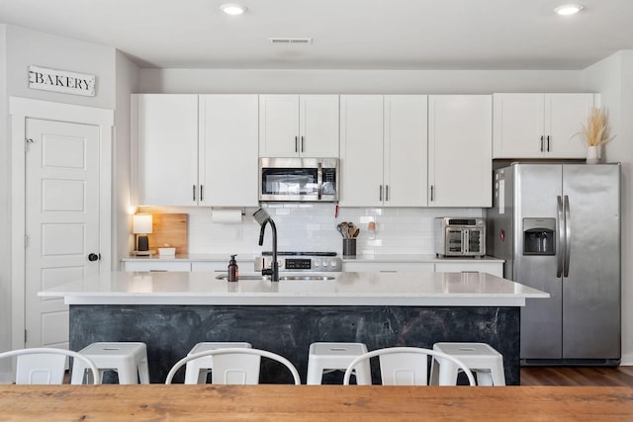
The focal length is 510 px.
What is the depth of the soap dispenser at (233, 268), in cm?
295.9
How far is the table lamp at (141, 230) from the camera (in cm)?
473.4
